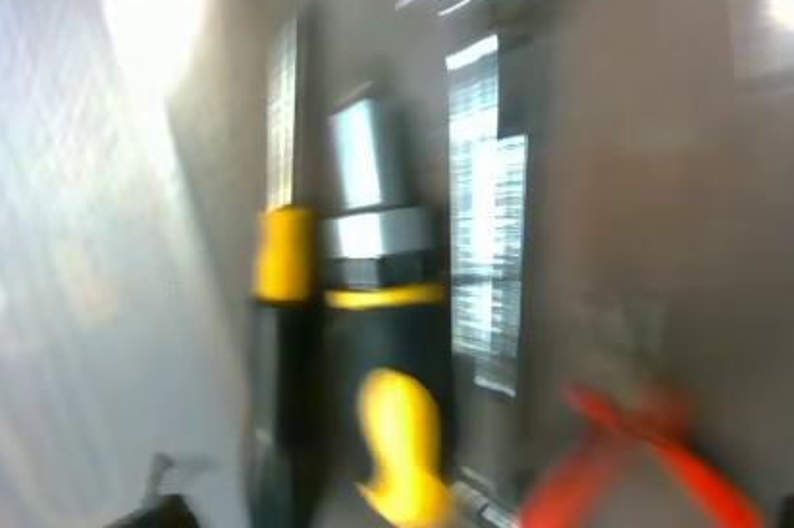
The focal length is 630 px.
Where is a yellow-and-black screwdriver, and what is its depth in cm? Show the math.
Location: (386, 297)
Edges: (333, 317), (448, 307)
Span in the image = √((448 - 333)² + (317 - 307)²) = 115 px
Physical span ≈ 3.1 cm
Distance from the camera = focal length × physical span / span in the image = 630 × 3.1 / 115 = 17.0 cm
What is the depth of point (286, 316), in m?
0.167
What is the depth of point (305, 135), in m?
0.166
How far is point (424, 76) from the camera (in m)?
0.161
